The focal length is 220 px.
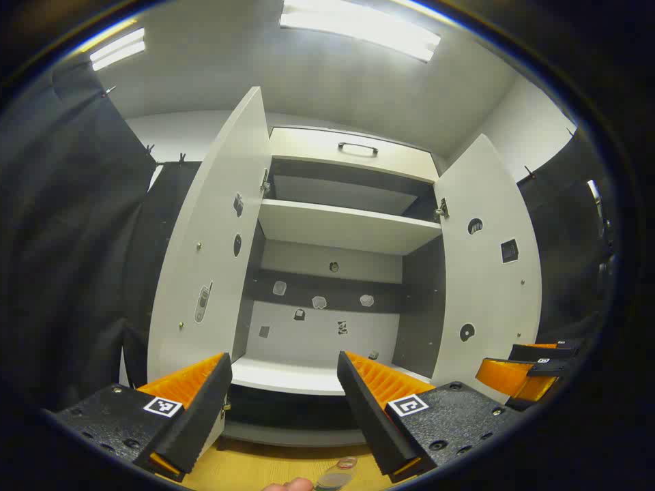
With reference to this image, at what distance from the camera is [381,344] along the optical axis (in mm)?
641

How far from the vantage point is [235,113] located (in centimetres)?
25.6

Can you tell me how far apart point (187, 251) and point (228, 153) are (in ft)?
0.532

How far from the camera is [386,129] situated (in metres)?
2.116

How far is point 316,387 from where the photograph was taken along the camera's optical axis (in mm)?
382

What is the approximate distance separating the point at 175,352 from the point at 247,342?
0.502 metres

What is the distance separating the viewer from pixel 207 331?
8.75 inches

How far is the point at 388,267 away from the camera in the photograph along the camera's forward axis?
74.1cm

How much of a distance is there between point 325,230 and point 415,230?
0.805 feet

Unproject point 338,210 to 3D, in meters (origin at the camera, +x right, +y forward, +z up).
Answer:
(0.027, 0.491, 0.090)

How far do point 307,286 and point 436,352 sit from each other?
44.6cm

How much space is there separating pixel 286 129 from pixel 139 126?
2985mm

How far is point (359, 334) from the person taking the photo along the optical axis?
64.3cm

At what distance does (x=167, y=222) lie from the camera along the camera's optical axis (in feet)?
2.670

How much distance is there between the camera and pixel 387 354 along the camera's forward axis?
0.633 metres

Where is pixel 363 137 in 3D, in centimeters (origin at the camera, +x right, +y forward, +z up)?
(12.5, 58.6, 36.9)

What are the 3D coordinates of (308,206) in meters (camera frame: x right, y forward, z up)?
(-0.040, 0.481, 0.100)

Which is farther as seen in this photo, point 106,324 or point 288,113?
point 288,113

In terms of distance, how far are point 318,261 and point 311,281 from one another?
0.081m

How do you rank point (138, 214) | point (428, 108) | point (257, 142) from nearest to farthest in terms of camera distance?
point (257, 142)
point (138, 214)
point (428, 108)

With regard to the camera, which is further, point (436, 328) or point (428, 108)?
point (428, 108)

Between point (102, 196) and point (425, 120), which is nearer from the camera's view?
point (102, 196)

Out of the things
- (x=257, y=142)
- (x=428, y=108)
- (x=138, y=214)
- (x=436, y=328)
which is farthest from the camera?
(x=428, y=108)
